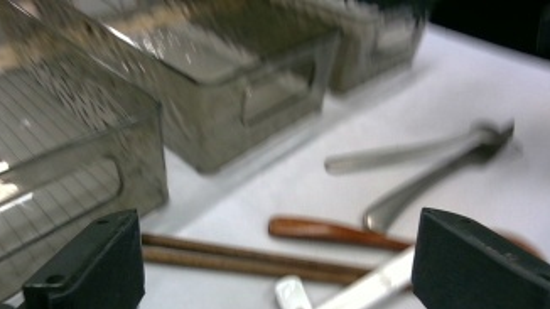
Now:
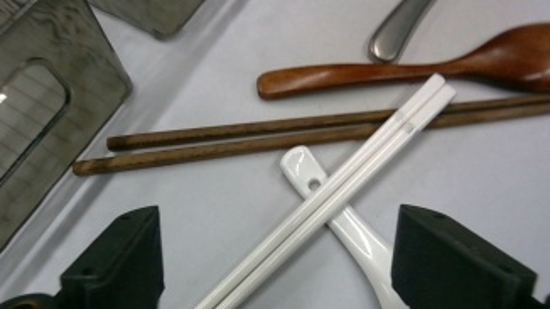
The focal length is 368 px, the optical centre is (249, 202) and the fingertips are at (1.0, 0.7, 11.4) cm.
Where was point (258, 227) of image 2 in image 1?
out of view
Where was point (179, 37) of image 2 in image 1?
[215, 176]
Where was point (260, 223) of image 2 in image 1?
out of view
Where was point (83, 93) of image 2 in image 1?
[128, 194]
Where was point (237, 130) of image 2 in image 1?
[243, 254]
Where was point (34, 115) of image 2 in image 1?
[81, 199]
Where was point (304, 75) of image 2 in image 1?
[308, 225]
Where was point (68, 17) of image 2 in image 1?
[142, 139]
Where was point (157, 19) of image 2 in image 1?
[203, 159]
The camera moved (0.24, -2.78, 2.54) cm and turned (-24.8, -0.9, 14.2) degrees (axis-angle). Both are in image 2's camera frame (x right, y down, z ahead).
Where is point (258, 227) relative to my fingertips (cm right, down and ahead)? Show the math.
Same point in image 1: out of view, so can't triangulate
Depth ≈ 17.9 cm
Right of the camera = (x - centre x) · depth / focal length = (258 - 249) · 17.9 / 368 = 0.4 cm
Down from the camera = (y - centre y) · depth / focal length = (227 - 202) · 17.9 / 368 = 1.2 cm
Offset = (right, down, depth) - fingertips = (0.4, 1.2, 17.9) - (1.0, 0.7, 11.4) = (-0.6, 0.5, 6.5) cm
Between the fingers? no
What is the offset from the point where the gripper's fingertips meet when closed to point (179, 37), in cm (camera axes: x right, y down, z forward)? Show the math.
Same point in image 1: (215, 176)
Lens distortion: small
Corrected for the turn = (215, 176) rotated by (24.8, 0.9, -14.2) degrees = (189, 12)
Shift in y = 12 - 37 = -25 px
Pixels from centre = 12 - 202 = -190 px
Depth = (focal length · move down - pixels from centre · move ahead) / shift = (368 · (-2.78) - (-190) · 2.54) / (-25) = (-1023.04 - (-482.6)) / (-25) = -540.44 / (-25) = 21.6 cm
Right of the camera = (x - centre x) · depth / focal length = (179 - 249) · 21.6 / 368 = -4.1 cm
Down from the camera = (y - centre y) · depth / focal length = (37 - 202) · 21.6 / 368 = -9.7 cm
Offset = (right, down, depth) - fingertips = (-4.1, -9.7, 21.6) - (1.0, 0.7, 11.4) = (-5.1, -10.4, 10.2) cm
Between the fingers? no
